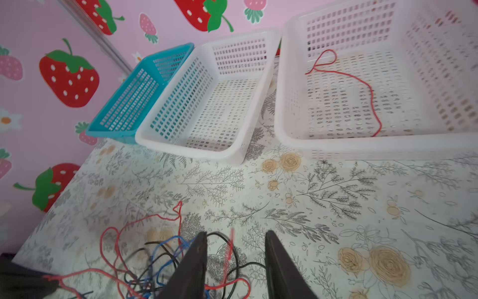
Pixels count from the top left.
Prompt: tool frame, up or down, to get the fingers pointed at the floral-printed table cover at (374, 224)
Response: down

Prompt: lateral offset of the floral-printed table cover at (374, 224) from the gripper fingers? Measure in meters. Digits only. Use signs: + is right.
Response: +0.193

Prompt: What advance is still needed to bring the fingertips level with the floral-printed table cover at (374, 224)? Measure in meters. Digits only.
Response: 0.096

